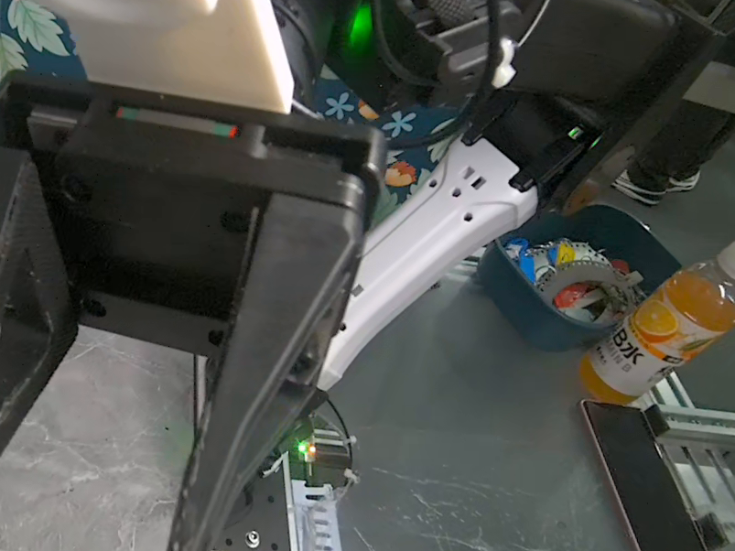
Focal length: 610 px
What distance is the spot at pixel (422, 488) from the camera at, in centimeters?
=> 62.2 centimeters.
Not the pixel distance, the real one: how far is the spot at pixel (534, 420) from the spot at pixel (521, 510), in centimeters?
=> 11.1 centimeters.
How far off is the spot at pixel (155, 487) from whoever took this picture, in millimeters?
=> 502 millimeters.
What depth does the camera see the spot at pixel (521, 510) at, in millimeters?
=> 656 millimeters.
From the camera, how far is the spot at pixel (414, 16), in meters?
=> 0.228 meters.
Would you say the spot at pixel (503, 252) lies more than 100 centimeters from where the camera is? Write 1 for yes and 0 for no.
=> 0
